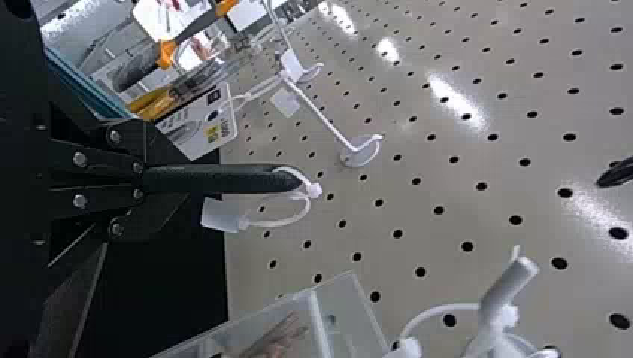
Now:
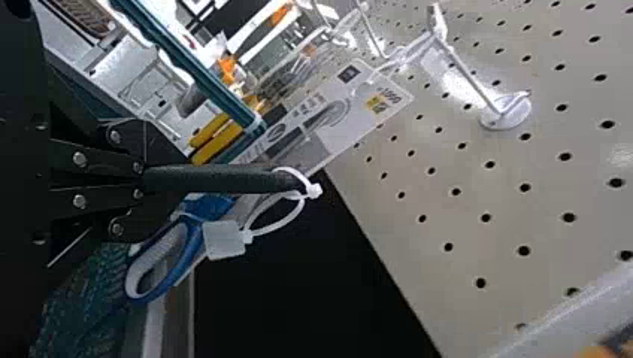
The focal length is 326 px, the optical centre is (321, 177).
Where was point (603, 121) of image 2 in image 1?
[415, 177]
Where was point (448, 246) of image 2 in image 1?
[276, 263]
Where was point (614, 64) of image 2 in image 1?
[444, 128]
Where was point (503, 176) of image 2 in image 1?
[334, 210]
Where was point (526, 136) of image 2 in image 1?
[364, 177]
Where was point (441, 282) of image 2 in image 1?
[255, 293]
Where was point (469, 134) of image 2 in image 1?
[327, 165]
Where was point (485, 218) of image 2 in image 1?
[309, 244]
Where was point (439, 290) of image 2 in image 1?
[252, 299]
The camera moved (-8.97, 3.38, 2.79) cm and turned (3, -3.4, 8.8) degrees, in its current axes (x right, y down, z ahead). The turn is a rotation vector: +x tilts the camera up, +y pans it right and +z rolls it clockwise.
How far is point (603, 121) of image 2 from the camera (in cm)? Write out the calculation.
Match in image 1: (415, 177)
Lens distortion: small
Corrected for the turn = (415, 177) rotated by (-3, 3.4, -8.8) degrees = (436, 178)
Parallax in x = 436 - 603 = -167 px
Pixels from centre = 436 - 321 = 115 px
Depth = (focal length * move right - pixels from centre * move ahead) / parallax = (326 * (-8.97) - 115 * 2.79) / (-167) = (-2924.22 - 320.85) / (-167) = -3245.07 / (-167) = 19.4 cm
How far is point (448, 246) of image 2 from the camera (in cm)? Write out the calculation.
Match in image 1: (276, 263)
Lens distortion: small
Corrected for the turn = (276, 263) rotated by (-3, 3.4, -8.8) degrees = (310, 285)
Parallax in x = 310 - 448 = -138 px
Pixels from centre = 310 - 321 = -11 px
Depth = (focal length * move right - pixels from centre * move ahead) / parallax = (326 * (-8.97) - (-11) * 2.79) / (-138) = (-2924.22 - (-30.69)) / (-138) = -2893.53 / (-138) = 21.0 cm
